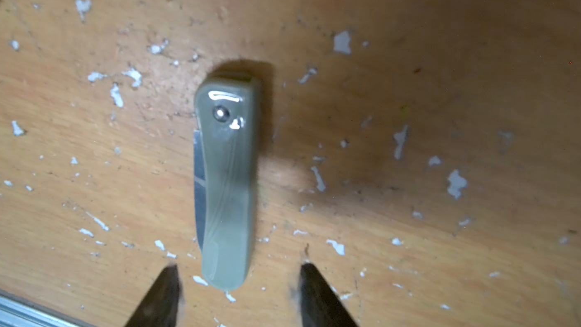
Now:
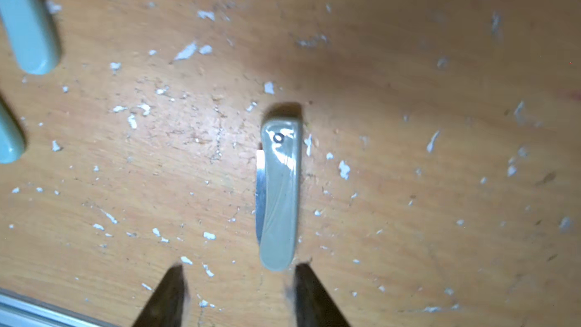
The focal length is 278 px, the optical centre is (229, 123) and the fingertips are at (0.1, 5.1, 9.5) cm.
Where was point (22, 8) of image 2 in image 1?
out of view
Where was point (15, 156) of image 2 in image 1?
out of view
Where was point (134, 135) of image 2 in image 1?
[121, 117]
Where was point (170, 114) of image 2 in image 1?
[172, 87]
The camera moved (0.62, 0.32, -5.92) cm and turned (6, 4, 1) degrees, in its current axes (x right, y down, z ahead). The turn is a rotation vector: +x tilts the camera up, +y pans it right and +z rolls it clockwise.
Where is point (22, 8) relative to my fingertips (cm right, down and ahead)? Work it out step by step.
In image 1: out of view, so can't triangulate
Estimated depth ~ 13.7 cm
Right of the camera ~ -10.2 cm
Down from the camera ~ -5.3 cm
From the fingertips = (right, down, depth) - fingertips = (-10.2, -5.3, 13.7) - (0.1, 5.1, 9.5) = (-10.3, -10.4, 4.2) cm
Between the fingers? no
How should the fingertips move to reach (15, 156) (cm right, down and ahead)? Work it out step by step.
In image 1: out of view, so can't triangulate
Estimated depth ~ 17.4 cm
Right of the camera = (x - centre x) * depth / focal length = (15 - 229) * 17.4 / 278 = -13.4 cm
Down from the camera = (y - centre y) * depth / focal length = (156 - 123) * 17.4 / 278 = 2.1 cm
From the fingertips = (right, down, depth) - fingertips = (-13.4, 2.1, 17.4) - (0.1, 5.1, 9.5) = (-13.5, -3.0, 7.9) cm
Between the fingers? no
